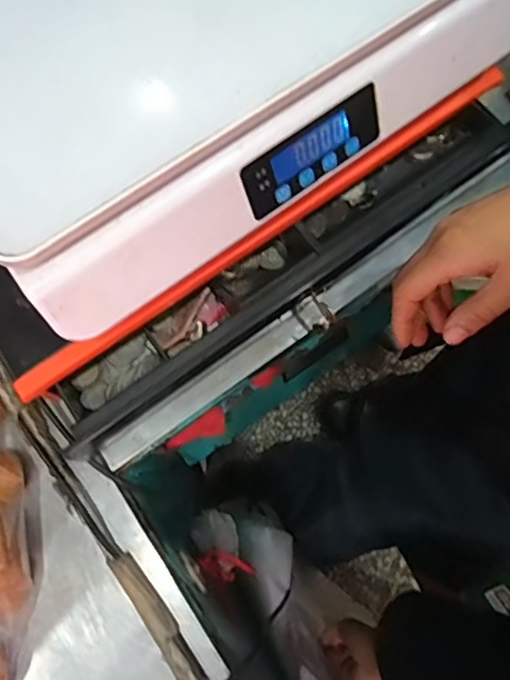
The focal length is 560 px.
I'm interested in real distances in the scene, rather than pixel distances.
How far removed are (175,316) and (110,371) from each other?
0.208 feet

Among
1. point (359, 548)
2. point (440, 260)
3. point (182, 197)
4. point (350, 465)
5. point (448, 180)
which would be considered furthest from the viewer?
point (359, 548)

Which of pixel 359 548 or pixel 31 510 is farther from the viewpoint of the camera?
pixel 359 548

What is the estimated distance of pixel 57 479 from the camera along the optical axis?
0.421m

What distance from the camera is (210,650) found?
41.6 cm

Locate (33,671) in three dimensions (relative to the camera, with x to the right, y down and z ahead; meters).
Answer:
(-0.155, 0.227, 0.409)

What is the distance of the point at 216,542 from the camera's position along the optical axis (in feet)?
1.990

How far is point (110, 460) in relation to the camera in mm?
434

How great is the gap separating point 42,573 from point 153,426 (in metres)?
0.129

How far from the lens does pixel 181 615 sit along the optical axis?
1.371 ft

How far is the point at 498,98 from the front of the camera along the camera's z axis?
511mm

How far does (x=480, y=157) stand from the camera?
1.362 ft

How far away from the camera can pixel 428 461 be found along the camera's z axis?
23.67 inches

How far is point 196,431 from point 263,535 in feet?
0.539

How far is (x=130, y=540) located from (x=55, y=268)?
0.234 m

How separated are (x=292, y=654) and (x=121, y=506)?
30.5 centimetres

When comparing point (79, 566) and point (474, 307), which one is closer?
point (474, 307)

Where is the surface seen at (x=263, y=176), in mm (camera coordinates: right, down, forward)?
(4, -95, 315)

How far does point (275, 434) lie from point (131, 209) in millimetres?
1048

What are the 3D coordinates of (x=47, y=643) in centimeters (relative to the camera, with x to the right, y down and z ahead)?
(-14.7, 21.0, 41.0)

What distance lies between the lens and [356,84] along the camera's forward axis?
31.5 cm

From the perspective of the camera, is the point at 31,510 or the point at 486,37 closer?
the point at 486,37

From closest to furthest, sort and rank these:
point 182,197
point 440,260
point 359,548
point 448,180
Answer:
point 182,197, point 440,260, point 448,180, point 359,548
